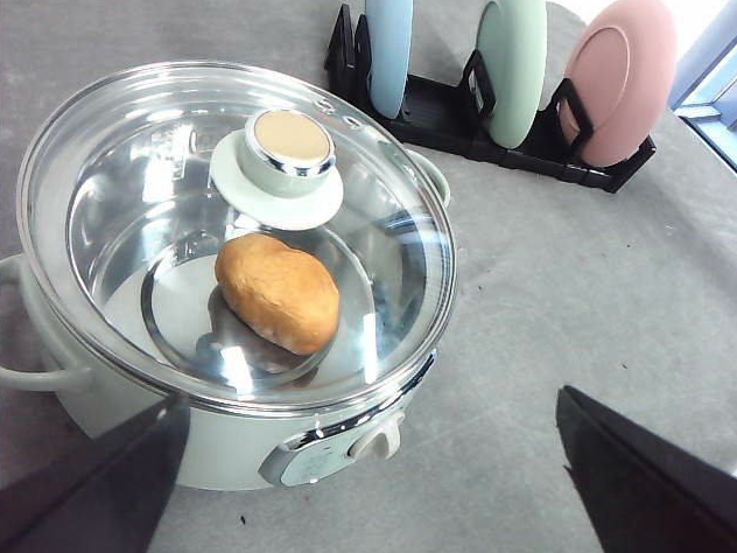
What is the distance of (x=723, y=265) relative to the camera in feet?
2.325

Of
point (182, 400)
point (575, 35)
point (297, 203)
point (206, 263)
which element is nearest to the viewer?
point (182, 400)

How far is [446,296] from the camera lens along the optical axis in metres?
0.318

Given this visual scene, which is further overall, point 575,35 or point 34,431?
point 575,35

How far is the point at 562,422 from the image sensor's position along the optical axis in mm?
121

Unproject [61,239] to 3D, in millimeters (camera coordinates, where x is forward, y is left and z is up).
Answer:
(266, 151, 18)

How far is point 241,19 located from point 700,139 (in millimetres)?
787

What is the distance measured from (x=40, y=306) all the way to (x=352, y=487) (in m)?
0.232

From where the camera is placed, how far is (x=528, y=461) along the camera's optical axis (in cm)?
43.4

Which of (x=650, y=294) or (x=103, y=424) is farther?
(x=650, y=294)

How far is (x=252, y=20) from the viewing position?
669 mm

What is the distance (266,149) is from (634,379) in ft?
1.477

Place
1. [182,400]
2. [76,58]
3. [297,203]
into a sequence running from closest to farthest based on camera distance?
1. [182,400]
2. [297,203]
3. [76,58]

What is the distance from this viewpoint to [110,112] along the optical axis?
0.306m

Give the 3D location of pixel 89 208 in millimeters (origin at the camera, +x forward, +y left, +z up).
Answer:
(304, 157, 39)

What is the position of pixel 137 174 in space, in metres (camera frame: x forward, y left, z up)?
(0.337, 0.145, 0.064)

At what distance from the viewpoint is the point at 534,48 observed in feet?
1.705

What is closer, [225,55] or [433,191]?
[433,191]

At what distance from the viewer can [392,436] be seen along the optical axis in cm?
29.7

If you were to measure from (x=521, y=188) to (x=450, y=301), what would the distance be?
390 mm

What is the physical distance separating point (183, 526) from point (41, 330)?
154mm

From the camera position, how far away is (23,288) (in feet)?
0.850

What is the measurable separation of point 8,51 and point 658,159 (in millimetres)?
853
